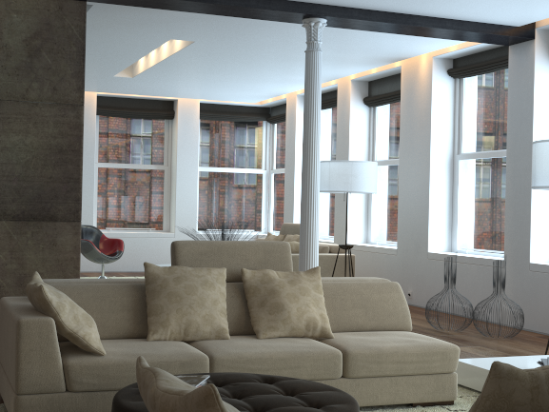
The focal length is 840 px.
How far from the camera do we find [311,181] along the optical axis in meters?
7.72

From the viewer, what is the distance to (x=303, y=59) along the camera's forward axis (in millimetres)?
10441

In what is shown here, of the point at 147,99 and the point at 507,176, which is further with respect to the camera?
the point at 147,99

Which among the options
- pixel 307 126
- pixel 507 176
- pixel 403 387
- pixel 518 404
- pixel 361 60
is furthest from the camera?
pixel 361 60

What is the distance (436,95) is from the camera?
33.5ft

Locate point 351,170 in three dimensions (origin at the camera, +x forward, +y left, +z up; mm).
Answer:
(9819, -886, 407)

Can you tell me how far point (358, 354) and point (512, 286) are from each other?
442cm

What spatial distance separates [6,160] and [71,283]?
2.45m

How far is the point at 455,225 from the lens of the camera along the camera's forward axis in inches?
403

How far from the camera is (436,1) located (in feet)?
24.5

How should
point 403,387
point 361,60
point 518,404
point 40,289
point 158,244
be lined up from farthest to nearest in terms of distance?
point 158,244 → point 361,60 → point 403,387 → point 40,289 → point 518,404

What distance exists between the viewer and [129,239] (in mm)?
14239

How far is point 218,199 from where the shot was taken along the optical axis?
1520cm

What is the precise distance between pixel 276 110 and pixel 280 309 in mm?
10492

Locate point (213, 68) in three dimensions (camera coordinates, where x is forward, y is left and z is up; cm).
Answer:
(1118, 81, 183)

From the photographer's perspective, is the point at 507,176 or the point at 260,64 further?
the point at 260,64

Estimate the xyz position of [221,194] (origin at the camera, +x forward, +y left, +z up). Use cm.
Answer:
(1523, 97, 21)

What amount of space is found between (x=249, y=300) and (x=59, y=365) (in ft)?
4.43

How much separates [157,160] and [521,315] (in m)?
7.90

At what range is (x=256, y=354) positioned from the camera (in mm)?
4558

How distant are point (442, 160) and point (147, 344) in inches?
252

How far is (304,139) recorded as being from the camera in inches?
305

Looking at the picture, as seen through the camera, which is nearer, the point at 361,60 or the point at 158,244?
the point at 361,60
